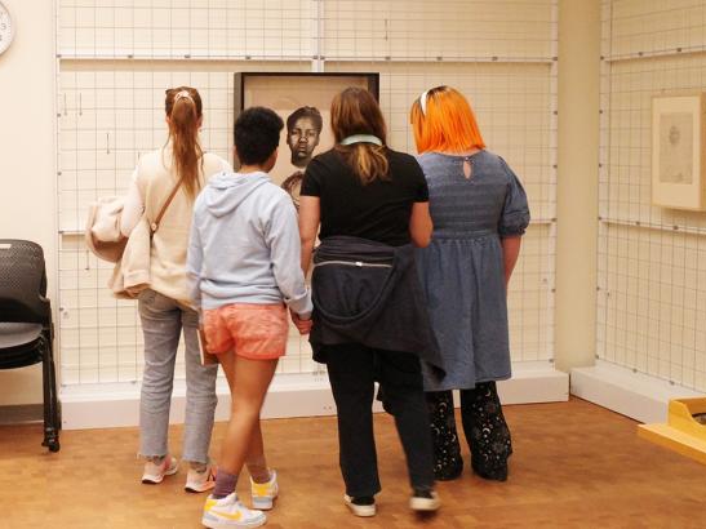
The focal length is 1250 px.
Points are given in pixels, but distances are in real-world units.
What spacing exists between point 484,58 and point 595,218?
1139mm

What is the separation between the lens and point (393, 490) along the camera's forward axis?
518 cm

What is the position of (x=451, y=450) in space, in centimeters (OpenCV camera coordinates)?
(42, 79, 531)

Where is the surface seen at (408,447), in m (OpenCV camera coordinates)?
(0.21, 0.70, 4.78)

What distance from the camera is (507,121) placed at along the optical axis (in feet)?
22.7

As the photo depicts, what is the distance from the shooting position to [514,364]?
706 centimetres

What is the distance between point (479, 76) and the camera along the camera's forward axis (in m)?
6.88

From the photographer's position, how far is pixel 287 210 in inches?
178

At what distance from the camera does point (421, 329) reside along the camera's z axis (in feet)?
15.4

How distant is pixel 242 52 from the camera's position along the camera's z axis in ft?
21.4

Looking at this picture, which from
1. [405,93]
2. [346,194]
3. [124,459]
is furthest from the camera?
[405,93]

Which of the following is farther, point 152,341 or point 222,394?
point 222,394

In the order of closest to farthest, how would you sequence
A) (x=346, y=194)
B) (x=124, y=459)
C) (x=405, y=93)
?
1. (x=346, y=194)
2. (x=124, y=459)
3. (x=405, y=93)

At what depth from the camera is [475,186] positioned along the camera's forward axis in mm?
5082

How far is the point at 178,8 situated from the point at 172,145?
1.65m

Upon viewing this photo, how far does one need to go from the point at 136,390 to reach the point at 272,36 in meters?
1.98

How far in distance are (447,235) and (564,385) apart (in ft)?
7.10

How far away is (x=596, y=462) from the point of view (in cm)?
562

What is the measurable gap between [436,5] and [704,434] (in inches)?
161

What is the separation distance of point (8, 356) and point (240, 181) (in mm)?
1898

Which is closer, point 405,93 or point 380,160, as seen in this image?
point 380,160

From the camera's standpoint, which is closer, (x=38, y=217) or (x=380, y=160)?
(x=380, y=160)

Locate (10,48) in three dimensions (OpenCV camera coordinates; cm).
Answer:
(-172, -109, 631)
